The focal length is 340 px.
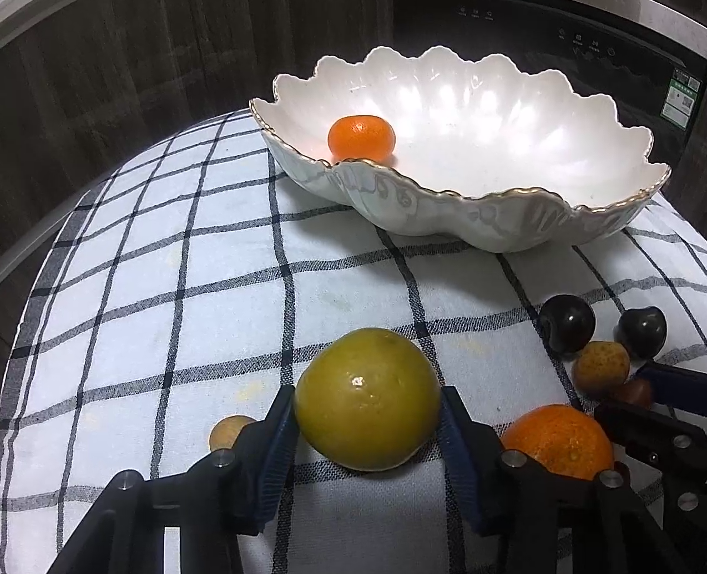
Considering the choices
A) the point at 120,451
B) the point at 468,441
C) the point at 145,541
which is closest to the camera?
the point at 145,541

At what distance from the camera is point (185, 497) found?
0.06 m

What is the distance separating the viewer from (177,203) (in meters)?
0.24

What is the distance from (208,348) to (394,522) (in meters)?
0.11

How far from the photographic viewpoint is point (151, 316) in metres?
0.17

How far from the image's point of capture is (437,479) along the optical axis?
10.8 cm

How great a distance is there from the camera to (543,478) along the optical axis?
6.2 centimetres

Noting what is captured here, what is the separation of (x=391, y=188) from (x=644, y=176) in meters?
0.17

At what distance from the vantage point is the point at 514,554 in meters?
0.04

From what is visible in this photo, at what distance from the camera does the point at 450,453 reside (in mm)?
92

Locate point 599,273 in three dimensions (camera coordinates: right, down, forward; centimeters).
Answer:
(14.7, -1.1, 16.6)

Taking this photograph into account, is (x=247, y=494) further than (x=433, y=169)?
No

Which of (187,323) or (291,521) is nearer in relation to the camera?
(291,521)

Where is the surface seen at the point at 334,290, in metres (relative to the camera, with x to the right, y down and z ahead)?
(-0.010, 0.002, 0.172)

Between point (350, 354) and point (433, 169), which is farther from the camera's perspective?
point (433, 169)

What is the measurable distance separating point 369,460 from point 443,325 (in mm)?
80

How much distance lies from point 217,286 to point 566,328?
176mm

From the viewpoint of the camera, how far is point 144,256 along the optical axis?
200 millimetres

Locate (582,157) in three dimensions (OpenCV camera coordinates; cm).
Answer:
(18.6, -11.1, 22.1)

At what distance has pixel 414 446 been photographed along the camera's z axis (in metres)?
0.09

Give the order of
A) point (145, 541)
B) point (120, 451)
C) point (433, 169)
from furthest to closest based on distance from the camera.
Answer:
point (433, 169) → point (120, 451) → point (145, 541)

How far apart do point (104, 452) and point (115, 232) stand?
0.586 ft

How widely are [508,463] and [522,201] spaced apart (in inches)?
3.43
